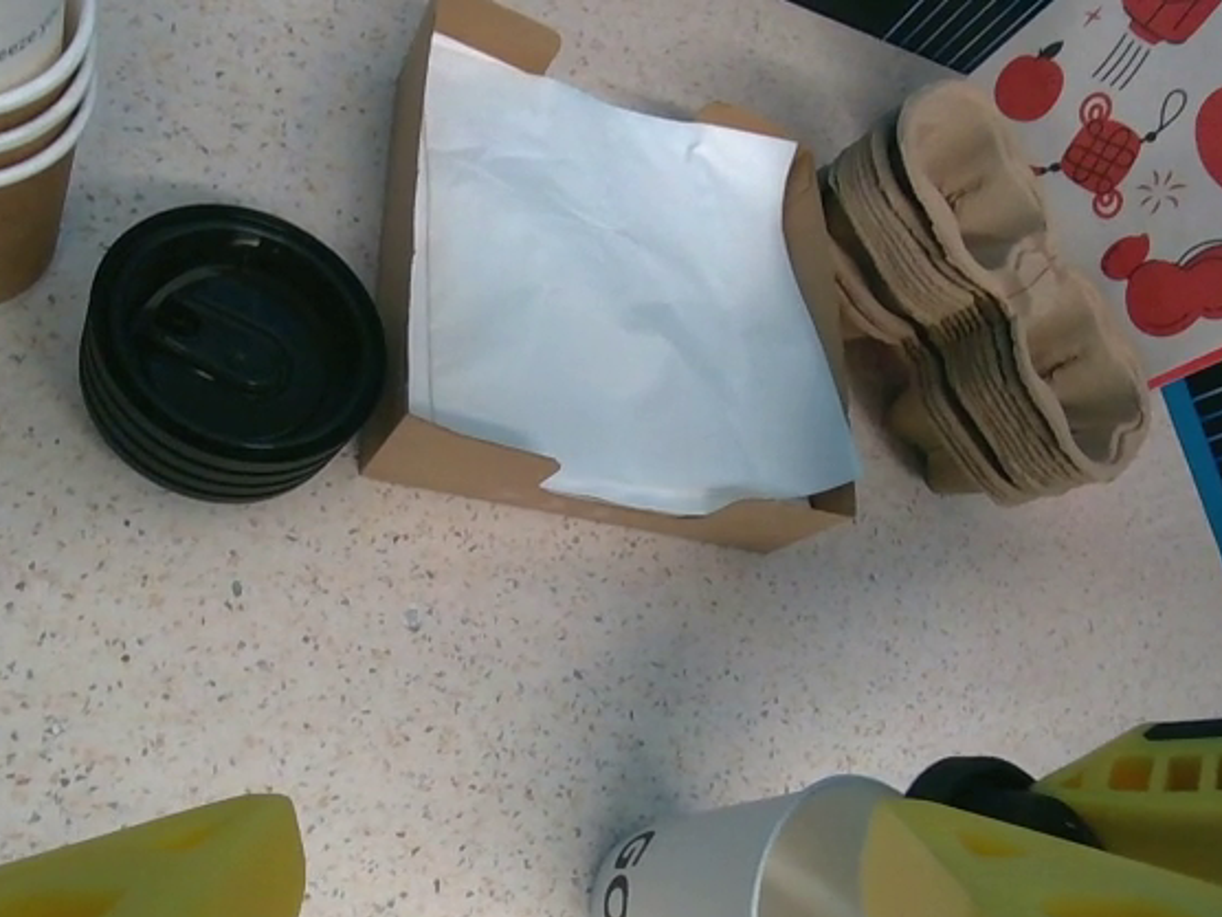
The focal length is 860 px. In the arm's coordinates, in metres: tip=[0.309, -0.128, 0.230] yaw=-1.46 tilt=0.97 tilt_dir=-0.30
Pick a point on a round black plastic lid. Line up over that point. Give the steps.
Round black plastic lid: at (234, 335)
Spot straight below the gripper: (241, 858)
Error right in the picture ~ -0.033 m
Error up in the picture ~ 0.157 m
Picture right, in the arm's axes = (cos(yaw), sin(yaw)) = (cos(-1.46), sin(-1.46)) = (0.111, -0.994)
Picture up, in the arm's axes = (-sin(yaw), cos(yaw)) = (0.994, 0.111)
Move = error right * picture right + error up * picture up = -0.033 * (0.111, -0.994) + 0.157 * (0.994, 0.111) = (0.152, 0.050) m
New position = tip + move = (0.309, -0.128) + (0.152, 0.050) = (0.461, -0.078) m
Length of the move = sqrt(0.152**2 + 0.050**2) = 0.160 m
Already lined up (within 0.02 m)? 0.160 >= 0.02, so no
